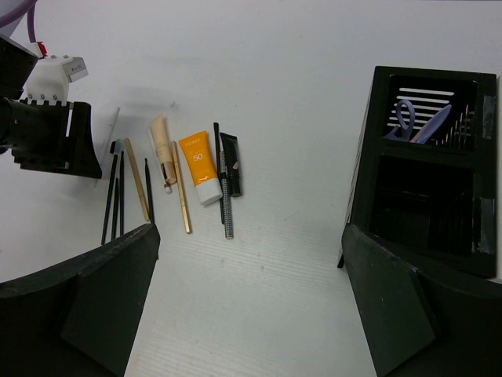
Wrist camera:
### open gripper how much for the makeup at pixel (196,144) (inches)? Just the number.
1.4

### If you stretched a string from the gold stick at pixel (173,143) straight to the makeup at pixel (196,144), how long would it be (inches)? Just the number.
1.7

